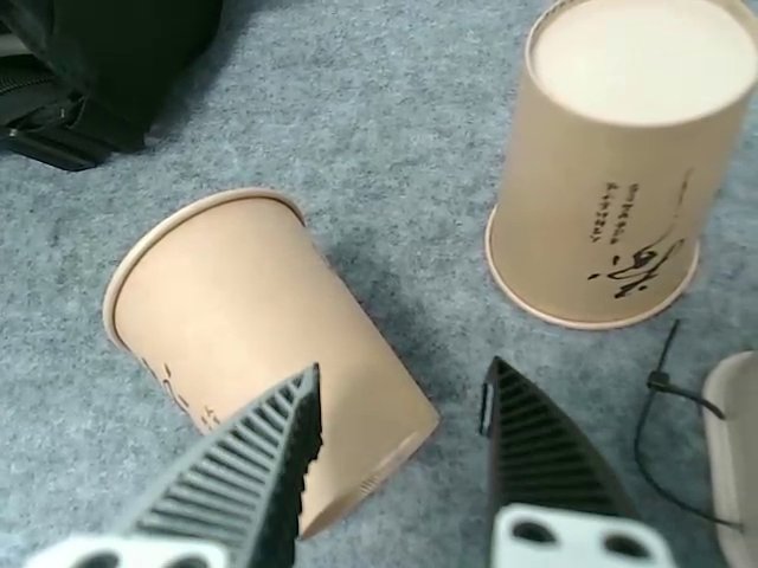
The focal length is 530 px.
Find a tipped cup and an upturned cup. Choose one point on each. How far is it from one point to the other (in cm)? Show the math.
Tipped cup: pixel (238, 308), depth ~ 15.0 cm
Upturned cup: pixel (616, 153), depth ~ 12.8 cm
Offset across the image ~ 10.3 cm
Depth offset = 15.0 - 12.8 = 2.2 cm
Straight-line distance = sqrt(offset across the image**2 + depth offset**2) = sqrt(10.3**2 + 2.2**2) = 10.5 cm
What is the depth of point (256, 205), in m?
0.17
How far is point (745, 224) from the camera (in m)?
0.20
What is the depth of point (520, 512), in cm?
7.5
